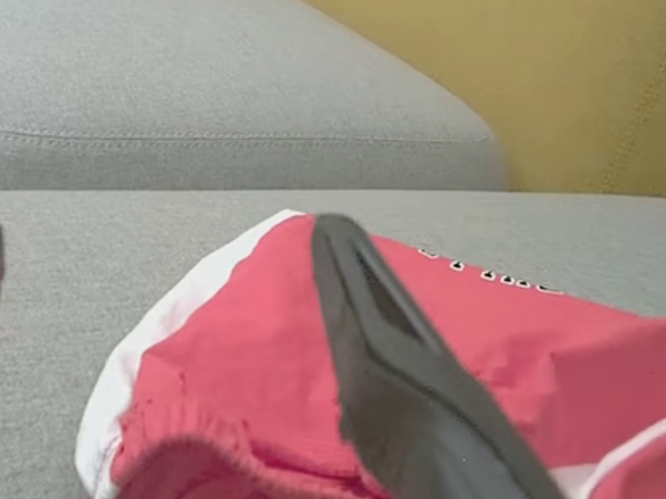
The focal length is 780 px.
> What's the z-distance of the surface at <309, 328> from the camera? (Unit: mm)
Roughly 266 mm.
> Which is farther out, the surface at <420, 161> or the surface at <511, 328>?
The surface at <420, 161>.
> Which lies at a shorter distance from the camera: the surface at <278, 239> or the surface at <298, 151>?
The surface at <278, 239>.
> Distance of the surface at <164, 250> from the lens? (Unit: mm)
Roughly 342 mm.
